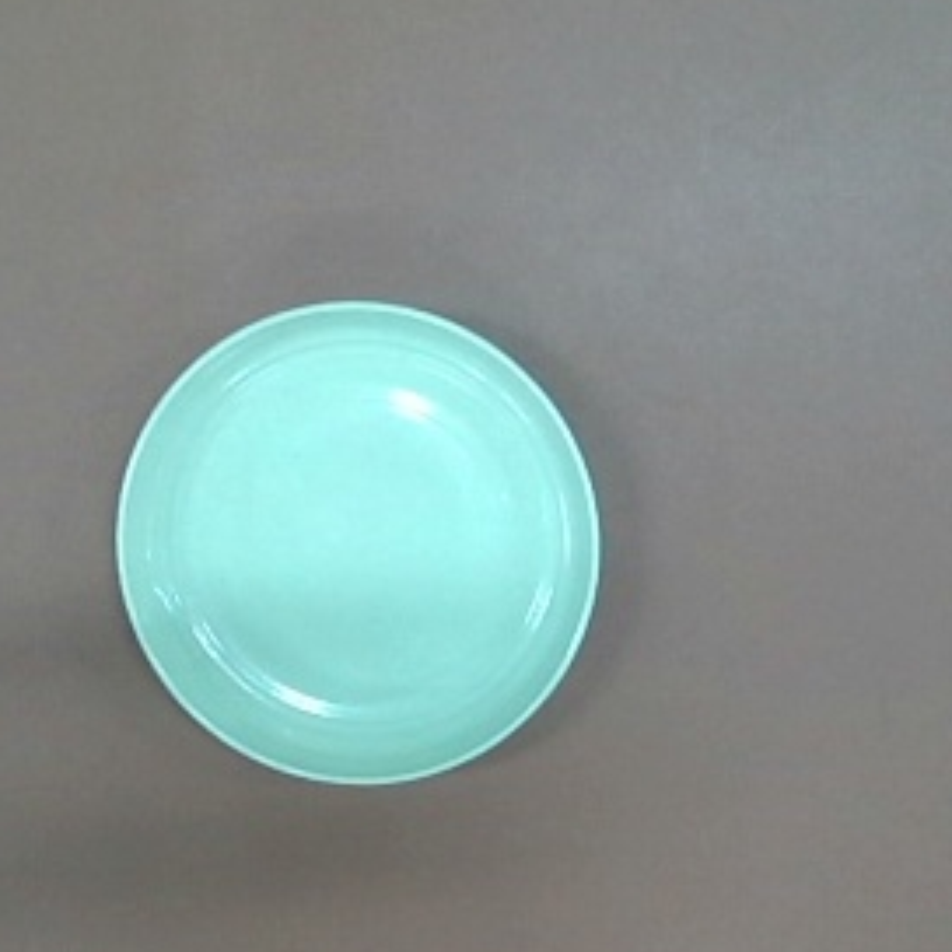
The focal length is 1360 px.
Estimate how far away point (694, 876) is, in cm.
60.2
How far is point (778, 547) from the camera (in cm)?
57.1
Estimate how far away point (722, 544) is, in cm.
57.2
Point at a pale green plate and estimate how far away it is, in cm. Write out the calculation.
Pixel: (358, 547)
Edge pixels: (117, 544), (600, 544)
Size in the image = 600 − 117 = 483 px
True size ≈ 19.9 cm
Distance from the camera = focal length × true size ÷ size in the image = 1360 × 19.9 ÷ 483 = 56.0 cm
